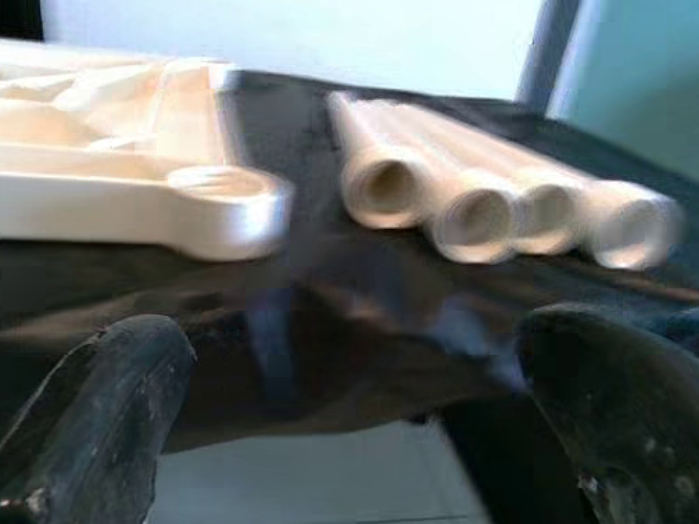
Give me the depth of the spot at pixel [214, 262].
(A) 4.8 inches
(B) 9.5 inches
B
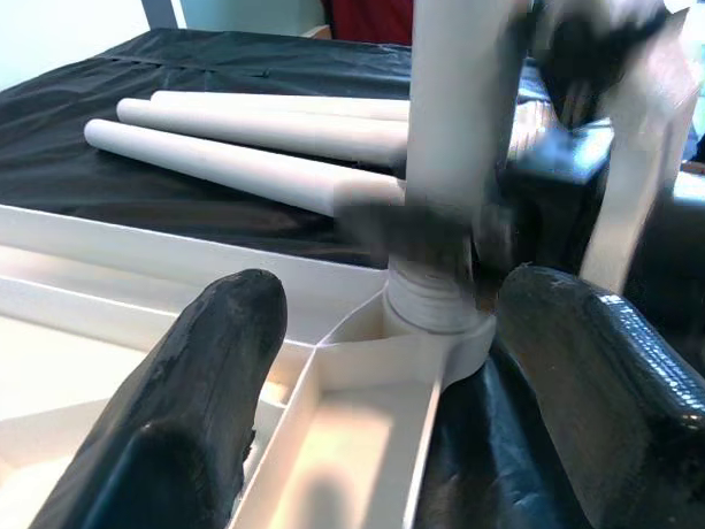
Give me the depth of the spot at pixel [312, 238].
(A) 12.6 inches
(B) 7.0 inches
A
